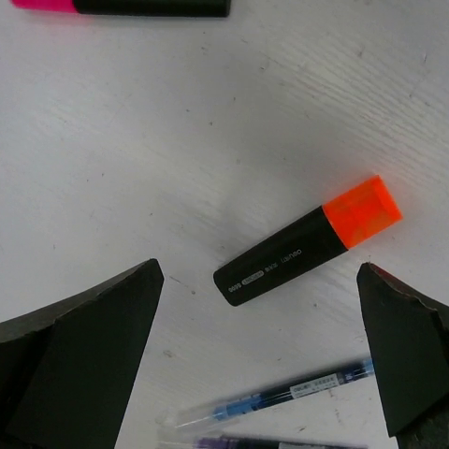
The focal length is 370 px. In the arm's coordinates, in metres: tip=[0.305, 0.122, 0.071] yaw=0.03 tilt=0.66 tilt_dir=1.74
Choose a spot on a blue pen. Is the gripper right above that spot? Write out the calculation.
Blue pen: at (200, 420)
Where the gripper would land: (271, 241)
Offset right in the image ≈ -0.049 m
Offset up in the image ≈ -0.130 m
Image right, in the arm's axes = (cos(yaw), sin(yaw)) = (cos(0.03), sin(0.03)) = (1.000, 0.030)
Image up, in the arm's axes = (-sin(yaw), cos(yaw)) = (-0.030, 1.000)
Move = offset right * image right + offset up * image up = -0.049 * (1.000, 0.030) + (-0.130) * (-0.030, 1.000) = (-0.045, -0.131) m
New position = tip + move = (0.305, 0.122) + (-0.045, -0.131) = (0.260, -0.009) m
Distance to move = sqrt((-0.045)^2 + (-0.131)^2) = 0.139 m
Lined up (within 0.02 m)? 0.139 >= 0.02, so no
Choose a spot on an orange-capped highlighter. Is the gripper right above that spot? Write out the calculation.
Orange-capped highlighter: at (364, 210)
Where the gripper would land: (271, 241)
Offset right in the image ≈ 0.046 m
Offset up in the image ≈ 0.019 m
Image right, in the arm's axes = (cos(yaw), sin(yaw)) = (cos(0.03), sin(0.03)) = (1.000, 0.030)
Image up, in the arm's axes = (-sin(yaw), cos(yaw)) = (-0.030, 1.000)
Move = offset right * image right + offset up * image up = 0.046 * (1.000, 0.030) + 0.019 * (-0.030, 1.000) = (0.045, 0.020) m
New position = tip + move = (0.305, 0.122) + (0.045, 0.020) = (0.350, 0.142) m
Distance to move = sqrt(0.045^2 + 0.020^2) = 0.049 m
Lined up (within 0.02 m)? 0.049 >= 0.02, so no
